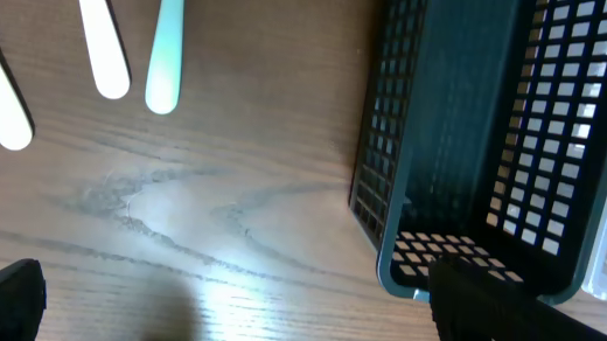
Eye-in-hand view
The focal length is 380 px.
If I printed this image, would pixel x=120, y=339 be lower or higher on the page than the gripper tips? Lower
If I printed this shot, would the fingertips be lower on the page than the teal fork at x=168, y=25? Yes
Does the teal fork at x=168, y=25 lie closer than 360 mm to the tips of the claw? Yes
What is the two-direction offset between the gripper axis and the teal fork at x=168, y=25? 53 mm left, 30 mm up
